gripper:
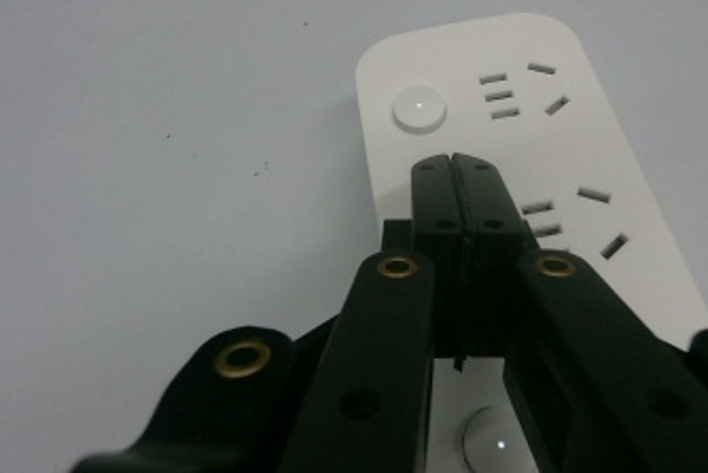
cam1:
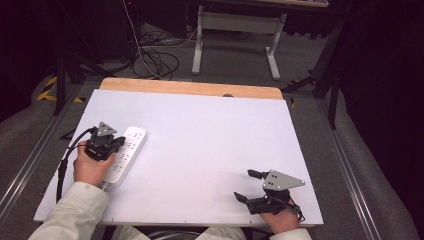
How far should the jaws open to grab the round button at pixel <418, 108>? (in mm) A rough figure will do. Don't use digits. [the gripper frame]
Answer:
fifteen millimetres
